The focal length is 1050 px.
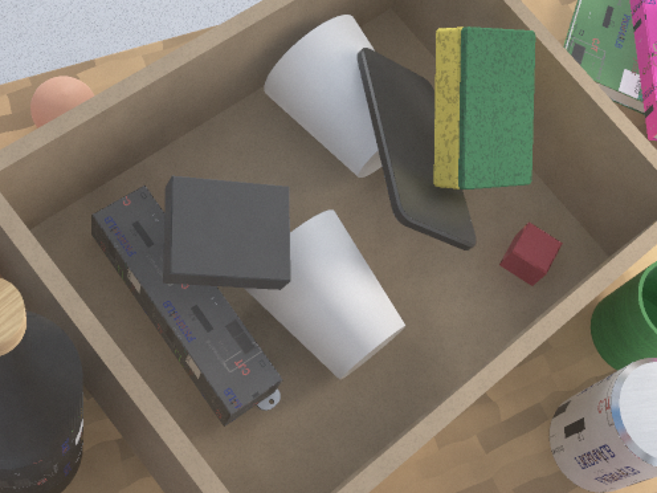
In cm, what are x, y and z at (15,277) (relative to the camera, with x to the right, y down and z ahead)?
(-20.6, 2.0, 69.8)

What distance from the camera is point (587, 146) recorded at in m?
0.79

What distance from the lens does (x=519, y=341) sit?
675mm

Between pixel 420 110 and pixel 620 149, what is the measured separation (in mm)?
148

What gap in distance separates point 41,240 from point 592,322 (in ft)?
1.38

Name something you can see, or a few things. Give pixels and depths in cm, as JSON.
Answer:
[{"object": "cup", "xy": [331, 297], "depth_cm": 70.3}, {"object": "box", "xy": [227, 233], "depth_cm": 66.9}]

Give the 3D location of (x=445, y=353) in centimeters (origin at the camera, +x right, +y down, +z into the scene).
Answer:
(8.7, 8.0, 78.8)

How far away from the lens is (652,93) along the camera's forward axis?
2.889 ft

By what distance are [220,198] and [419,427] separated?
0.624 ft

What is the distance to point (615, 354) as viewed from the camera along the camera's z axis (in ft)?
2.62

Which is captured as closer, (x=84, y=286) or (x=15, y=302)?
(x=15, y=302)

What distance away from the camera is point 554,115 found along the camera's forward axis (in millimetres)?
801

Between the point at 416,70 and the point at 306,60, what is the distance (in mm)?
144

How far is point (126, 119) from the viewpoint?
70.9 centimetres

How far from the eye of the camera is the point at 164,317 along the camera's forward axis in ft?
2.33

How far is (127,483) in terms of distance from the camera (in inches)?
27.94

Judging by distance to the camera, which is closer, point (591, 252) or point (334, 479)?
point (334, 479)

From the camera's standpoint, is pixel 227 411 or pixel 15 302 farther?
pixel 227 411
